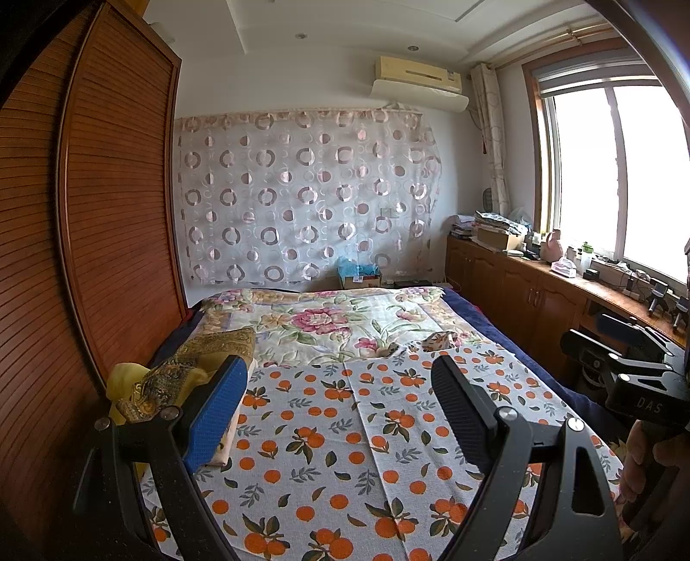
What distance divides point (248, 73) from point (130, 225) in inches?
66.19

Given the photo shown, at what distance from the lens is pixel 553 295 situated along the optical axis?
1160 mm

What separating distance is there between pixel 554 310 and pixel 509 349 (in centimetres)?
56.7

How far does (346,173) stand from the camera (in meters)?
1.908

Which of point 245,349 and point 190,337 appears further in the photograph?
point 190,337

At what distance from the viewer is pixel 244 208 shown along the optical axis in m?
1.874

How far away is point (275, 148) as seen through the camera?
1757mm

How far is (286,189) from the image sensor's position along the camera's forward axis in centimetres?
187.8

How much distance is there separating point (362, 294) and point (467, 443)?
1.428 m

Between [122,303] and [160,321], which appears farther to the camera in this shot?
[160,321]

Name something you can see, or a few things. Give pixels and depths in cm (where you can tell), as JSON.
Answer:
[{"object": "bed", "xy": [495, 340]}, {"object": "wooden wardrobe", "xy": [121, 224], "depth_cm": 67.1}, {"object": "floral blanket", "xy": [327, 319], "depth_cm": 122.2}]

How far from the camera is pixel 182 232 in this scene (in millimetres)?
1848

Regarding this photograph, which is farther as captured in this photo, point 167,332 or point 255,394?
point 167,332

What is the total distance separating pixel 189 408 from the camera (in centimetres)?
7.3

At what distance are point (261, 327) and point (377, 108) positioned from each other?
6.024 feet

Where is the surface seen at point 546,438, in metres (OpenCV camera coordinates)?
(0.064, 0.045, 0.055)

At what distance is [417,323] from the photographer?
1173 mm

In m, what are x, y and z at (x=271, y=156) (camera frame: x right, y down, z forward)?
(-0.497, -1.018, 1.776)
